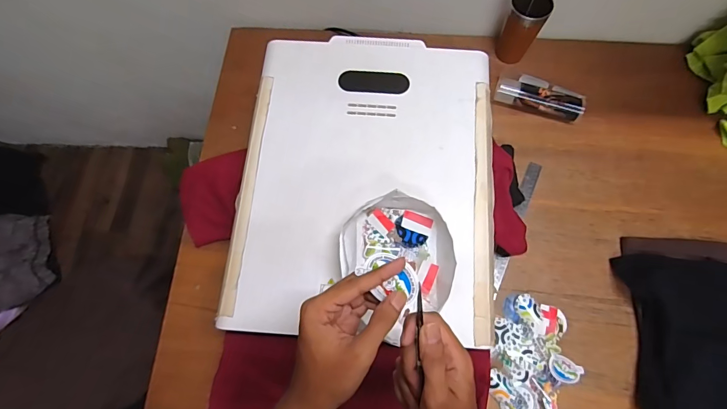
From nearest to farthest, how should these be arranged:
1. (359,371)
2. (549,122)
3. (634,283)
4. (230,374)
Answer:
(359,371), (230,374), (634,283), (549,122)

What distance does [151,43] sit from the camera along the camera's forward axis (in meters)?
1.52

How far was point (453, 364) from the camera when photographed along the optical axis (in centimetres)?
35.1

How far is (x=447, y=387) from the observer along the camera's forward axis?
0.34 metres

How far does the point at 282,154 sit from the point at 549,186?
535 millimetres

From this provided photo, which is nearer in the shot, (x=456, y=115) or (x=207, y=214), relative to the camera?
(x=456, y=115)

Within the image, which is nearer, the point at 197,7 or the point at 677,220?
the point at 677,220

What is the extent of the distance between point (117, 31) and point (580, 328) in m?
1.72

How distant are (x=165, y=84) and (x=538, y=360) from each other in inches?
66.80

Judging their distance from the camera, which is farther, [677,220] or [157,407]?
[677,220]

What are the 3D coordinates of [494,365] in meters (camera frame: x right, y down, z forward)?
(0.233, 0.286, 0.679)

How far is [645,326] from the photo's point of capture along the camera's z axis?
0.68 meters

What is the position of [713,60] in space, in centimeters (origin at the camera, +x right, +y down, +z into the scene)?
(76.2, -31.4, 80.8)

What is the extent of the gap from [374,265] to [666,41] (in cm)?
97.9

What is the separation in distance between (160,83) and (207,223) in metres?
1.17

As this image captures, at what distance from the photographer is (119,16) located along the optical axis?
4.568 ft

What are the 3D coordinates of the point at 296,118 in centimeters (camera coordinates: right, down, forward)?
(-11.2, -14.5, 64.8)

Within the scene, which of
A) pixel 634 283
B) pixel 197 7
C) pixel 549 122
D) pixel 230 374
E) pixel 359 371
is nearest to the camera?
pixel 359 371

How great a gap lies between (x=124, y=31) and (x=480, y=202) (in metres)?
1.50

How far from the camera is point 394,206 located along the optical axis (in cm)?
58.0

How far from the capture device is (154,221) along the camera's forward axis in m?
1.62

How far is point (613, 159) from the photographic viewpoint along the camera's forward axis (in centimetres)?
78.9

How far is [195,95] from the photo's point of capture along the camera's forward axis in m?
1.74
